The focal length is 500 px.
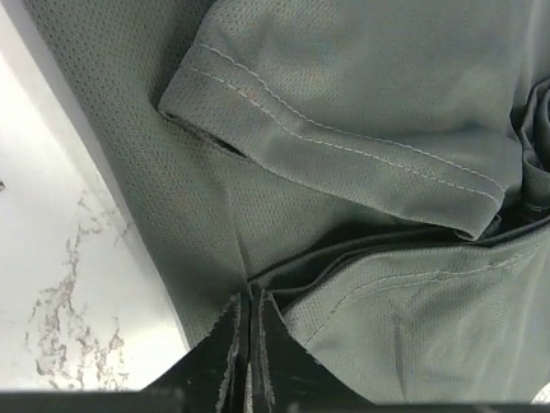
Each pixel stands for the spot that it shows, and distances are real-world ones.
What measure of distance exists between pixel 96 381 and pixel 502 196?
0.460 feet

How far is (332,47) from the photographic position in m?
0.147

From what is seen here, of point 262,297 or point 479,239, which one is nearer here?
point 262,297

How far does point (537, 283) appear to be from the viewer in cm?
26.2

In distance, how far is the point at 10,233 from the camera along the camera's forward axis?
4.55 inches

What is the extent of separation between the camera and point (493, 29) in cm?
18.1

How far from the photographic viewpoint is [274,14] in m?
0.129

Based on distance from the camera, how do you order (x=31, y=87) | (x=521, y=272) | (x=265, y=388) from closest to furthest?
(x=265, y=388) < (x=31, y=87) < (x=521, y=272)

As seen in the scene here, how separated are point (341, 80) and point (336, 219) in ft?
0.145

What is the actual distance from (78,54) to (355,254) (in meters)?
0.104

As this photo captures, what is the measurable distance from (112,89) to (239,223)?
0.173 ft

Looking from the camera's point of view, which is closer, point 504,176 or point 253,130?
point 253,130

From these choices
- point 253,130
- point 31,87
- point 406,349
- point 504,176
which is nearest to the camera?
point 31,87

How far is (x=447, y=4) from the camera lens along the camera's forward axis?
16.8cm

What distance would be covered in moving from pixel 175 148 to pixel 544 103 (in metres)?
0.162

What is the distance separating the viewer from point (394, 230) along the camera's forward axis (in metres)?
0.180

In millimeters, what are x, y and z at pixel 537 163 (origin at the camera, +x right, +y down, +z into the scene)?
(104, -17, 203)

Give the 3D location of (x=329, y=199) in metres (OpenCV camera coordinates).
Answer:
(0.017, -0.002, 0.161)

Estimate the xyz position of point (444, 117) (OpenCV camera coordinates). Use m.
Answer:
(0.059, -0.031, 0.178)

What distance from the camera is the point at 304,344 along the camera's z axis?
165mm

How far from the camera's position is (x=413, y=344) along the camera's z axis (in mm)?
202

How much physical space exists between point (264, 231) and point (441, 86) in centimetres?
7.9
